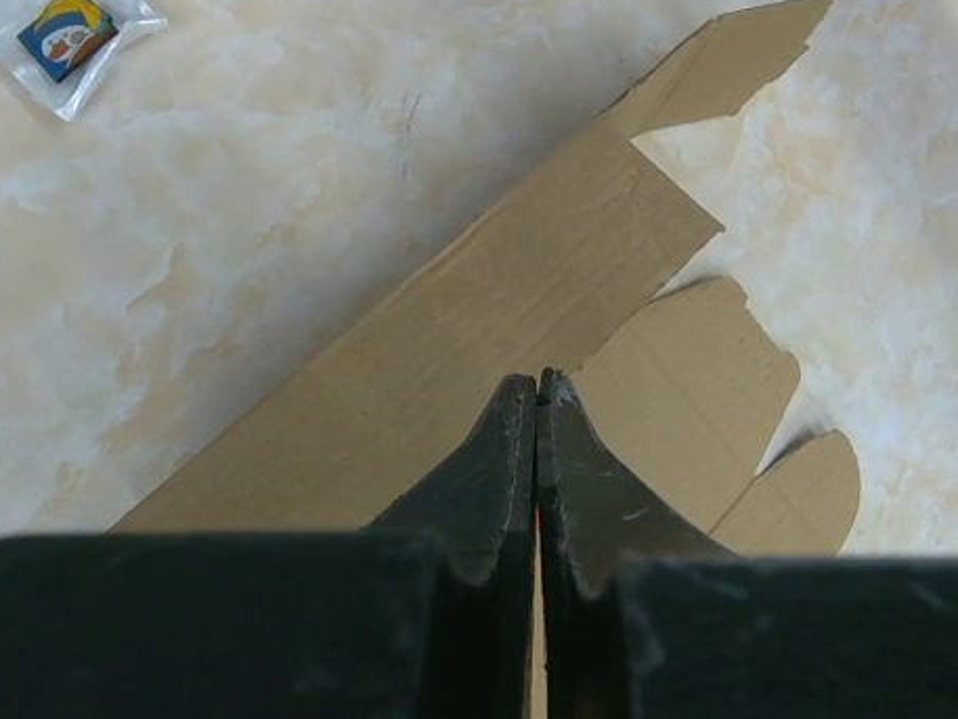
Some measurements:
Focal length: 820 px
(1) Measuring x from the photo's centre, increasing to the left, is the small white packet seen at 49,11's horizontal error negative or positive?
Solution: Positive
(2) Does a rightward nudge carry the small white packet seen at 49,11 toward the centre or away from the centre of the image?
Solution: Toward the centre
